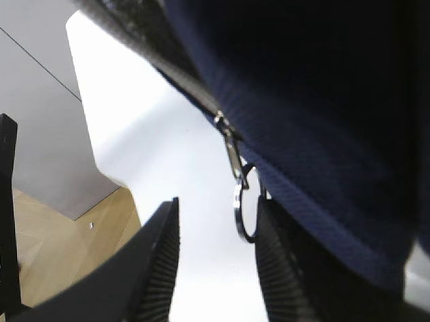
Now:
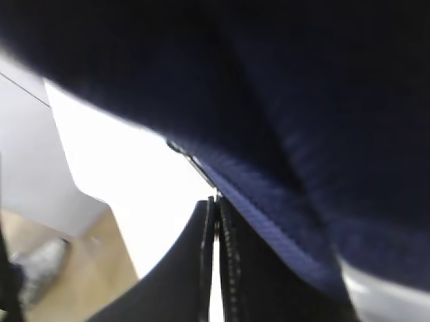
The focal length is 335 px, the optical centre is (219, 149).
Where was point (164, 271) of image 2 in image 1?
on the gripper
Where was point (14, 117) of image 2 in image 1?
[18, 83]
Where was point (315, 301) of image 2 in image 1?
on the gripper
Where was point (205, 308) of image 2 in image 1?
on the gripper
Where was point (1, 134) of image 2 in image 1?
[1, 98]
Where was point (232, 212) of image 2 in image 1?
on the gripper
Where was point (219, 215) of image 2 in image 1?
on the gripper
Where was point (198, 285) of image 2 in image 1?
on the gripper
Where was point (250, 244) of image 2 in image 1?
on the gripper
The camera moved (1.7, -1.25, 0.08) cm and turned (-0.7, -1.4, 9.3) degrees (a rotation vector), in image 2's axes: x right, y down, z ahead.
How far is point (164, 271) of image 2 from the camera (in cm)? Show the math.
Match in image 1: it moves with the camera, so can't triangulate
Depth: about 7.4 cm
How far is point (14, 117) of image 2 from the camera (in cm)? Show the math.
Match in image 1: (18, 83)
Lens distortion: small
Corrected for the turn = (18, 83) rotated by (0.7, 1.4, -9.3) degrees = (20, 112)
Shift in x = 20 - 14 = 6 px, too small to triangulate
Depth: about 106.5 cm
